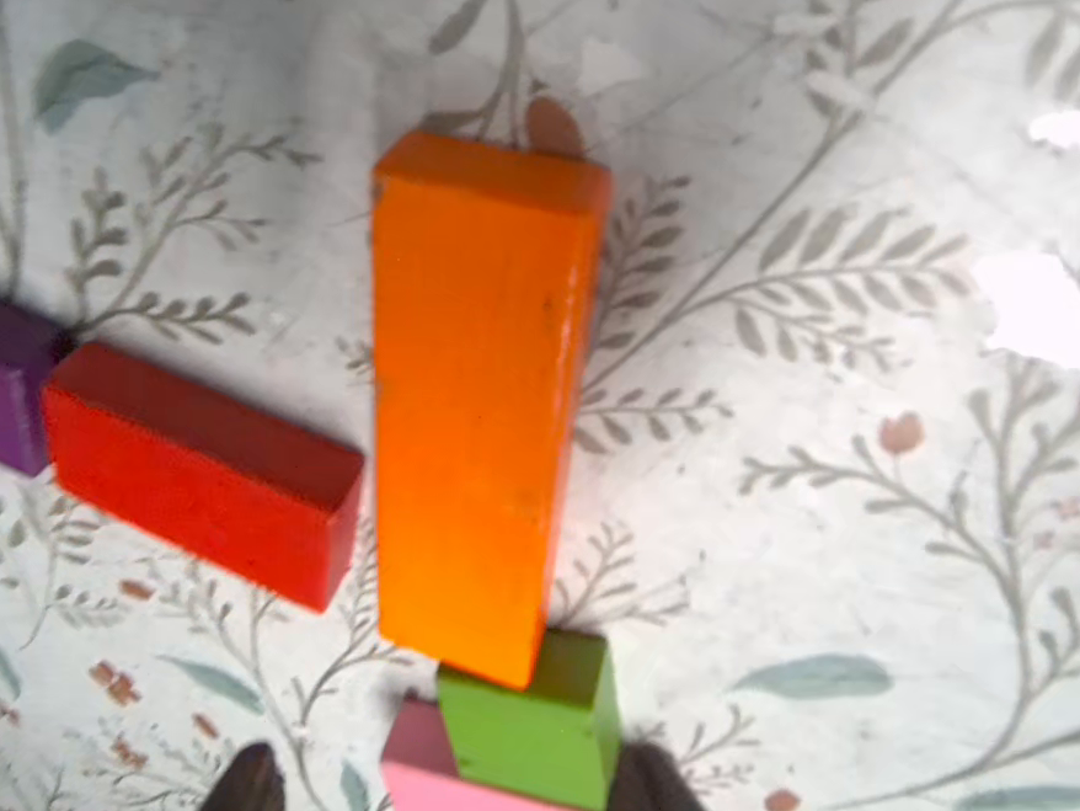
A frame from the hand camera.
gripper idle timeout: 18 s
> Out of the long orange bar @ [480, 401] and the red bar @ [203, 475], which one is the farther away?
the red bar
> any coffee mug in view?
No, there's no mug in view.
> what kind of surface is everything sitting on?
A pale surface printed with leaves, stems and small flowers.
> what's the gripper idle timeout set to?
18 s
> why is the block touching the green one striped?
It isn't striped, the orange block resting against the green one is a plain solid color.
